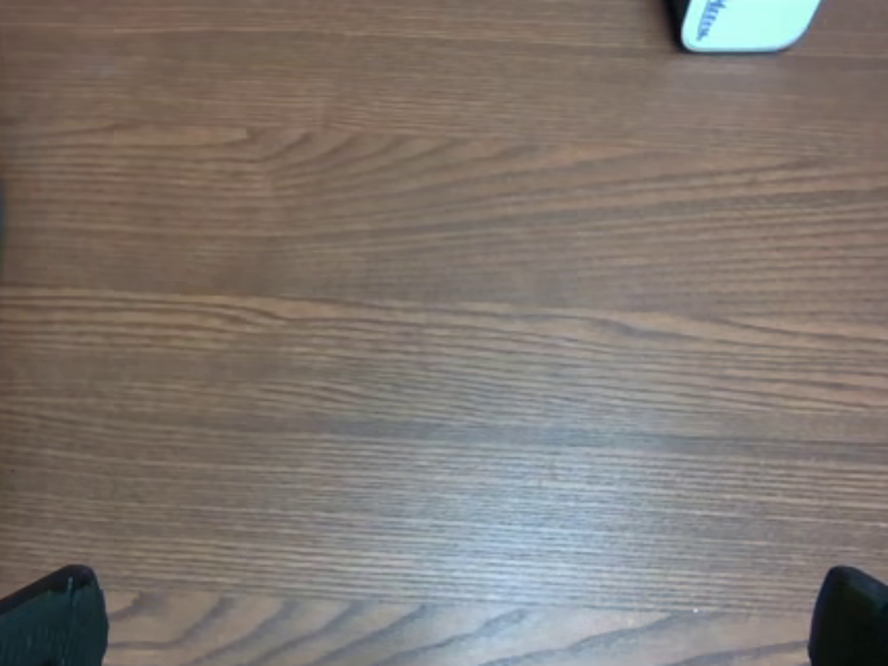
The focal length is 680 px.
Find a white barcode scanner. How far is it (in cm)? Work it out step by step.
Position in the image: (731, 23)
Endpoints: (679, 23), (810, 23)
Apparent size = 810 − 679 = 131 px
Actual size ≈ 9.0 cm
Depth = focal length × actual size ÷ apparent size = 680 × 9.0 ÷ 131 = 46.7 cm
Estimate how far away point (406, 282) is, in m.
0.390
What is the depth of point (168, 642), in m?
0.310
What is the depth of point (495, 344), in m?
0.376
